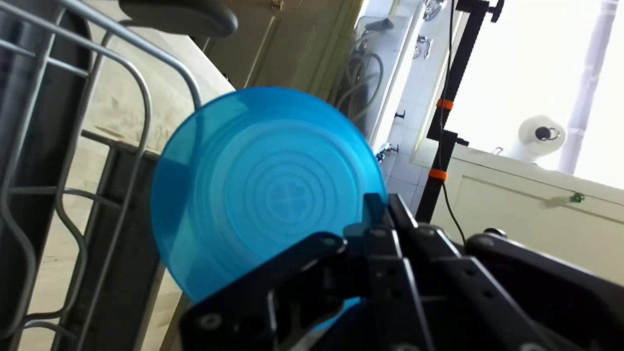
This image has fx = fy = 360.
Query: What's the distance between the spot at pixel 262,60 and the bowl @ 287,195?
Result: 84.9 cm.
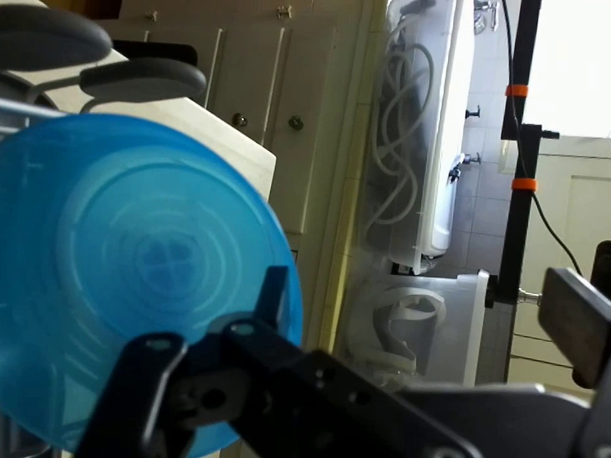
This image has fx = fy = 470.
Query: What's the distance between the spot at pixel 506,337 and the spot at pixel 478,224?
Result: 37.0 cm.
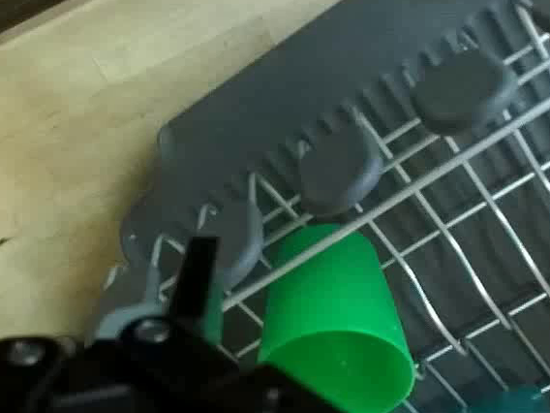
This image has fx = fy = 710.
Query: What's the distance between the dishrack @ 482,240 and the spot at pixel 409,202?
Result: 5.6 cm.
